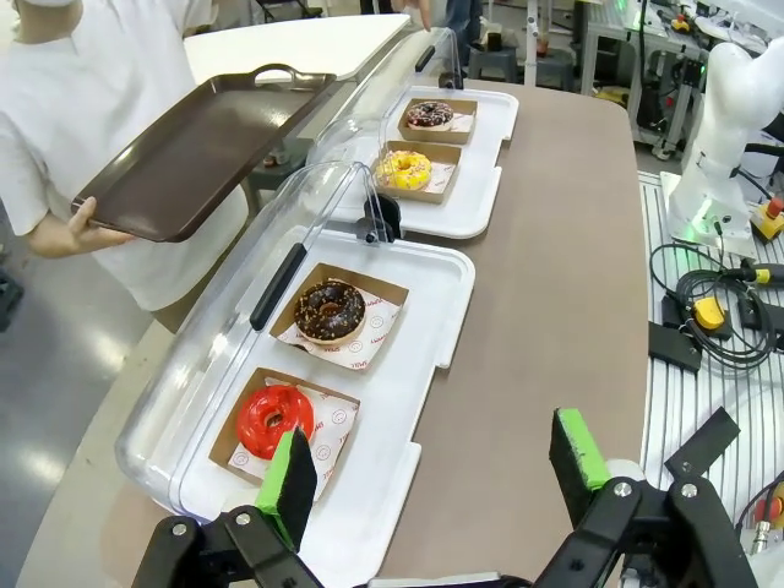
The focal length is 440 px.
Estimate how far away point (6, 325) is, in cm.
190.2
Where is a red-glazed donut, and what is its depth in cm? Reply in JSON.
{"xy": [278, 409], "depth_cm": 48.9}
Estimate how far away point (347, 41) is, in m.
1.274
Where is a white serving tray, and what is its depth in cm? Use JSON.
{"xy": [355, 517], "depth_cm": 43.1}
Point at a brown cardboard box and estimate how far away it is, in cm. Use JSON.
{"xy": [227, 441], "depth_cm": 48.2}
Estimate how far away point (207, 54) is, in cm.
142.4
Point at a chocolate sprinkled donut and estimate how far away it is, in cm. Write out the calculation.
Pixel: (331, 309)
Edge pixels: (298, 328), (361, 297)
Span in the image = √((361 − 298)² + (328 − 297)²) = 70 px
Physical span ≈ 9.2 cm
Distance = focal length × physical span ÷ span in the image = 440 × 9.2 ÷ 70 = 57.8 cm
